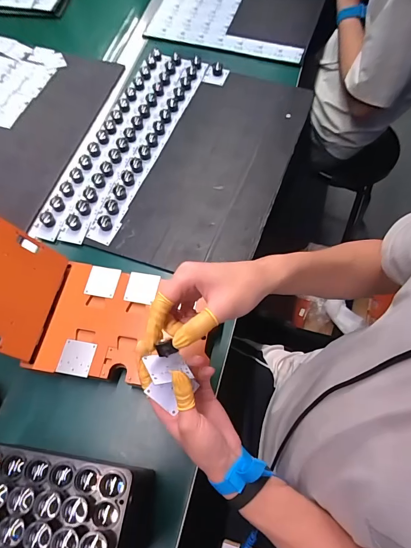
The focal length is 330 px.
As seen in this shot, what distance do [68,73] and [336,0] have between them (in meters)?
0.603

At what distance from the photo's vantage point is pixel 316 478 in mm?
326

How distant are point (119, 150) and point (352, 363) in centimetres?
53.9

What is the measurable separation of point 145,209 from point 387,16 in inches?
20.81

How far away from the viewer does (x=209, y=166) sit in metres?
0.643

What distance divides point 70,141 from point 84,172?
0.274 feet

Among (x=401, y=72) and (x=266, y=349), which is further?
(x=401, y=72)

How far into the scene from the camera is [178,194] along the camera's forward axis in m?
0.618

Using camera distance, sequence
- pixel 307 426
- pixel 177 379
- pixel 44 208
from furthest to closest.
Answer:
1. pixel 44 208
2. pixel 307 426
3. pixel 177 379

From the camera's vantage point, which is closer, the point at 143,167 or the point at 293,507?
the point at 293,507

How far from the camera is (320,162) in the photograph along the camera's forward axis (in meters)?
1.003

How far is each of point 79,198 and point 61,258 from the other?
15.9 cm

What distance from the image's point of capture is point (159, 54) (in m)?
0.786

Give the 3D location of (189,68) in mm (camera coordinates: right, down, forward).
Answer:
(-32, -390, 767)

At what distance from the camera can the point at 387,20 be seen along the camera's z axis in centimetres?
67.9

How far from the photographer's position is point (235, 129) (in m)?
0.702

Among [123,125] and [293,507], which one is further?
[123,125]

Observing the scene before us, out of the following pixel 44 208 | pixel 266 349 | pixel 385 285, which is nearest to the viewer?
pixel 385 285

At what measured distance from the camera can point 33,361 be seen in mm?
429

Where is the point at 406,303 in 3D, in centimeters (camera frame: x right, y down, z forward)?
(18.8, 3.3, 31.1)

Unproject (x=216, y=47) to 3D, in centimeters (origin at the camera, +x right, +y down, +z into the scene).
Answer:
(2.4, -46.2, 83.4)

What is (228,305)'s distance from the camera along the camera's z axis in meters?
0.316

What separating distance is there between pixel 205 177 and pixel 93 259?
0.245 m
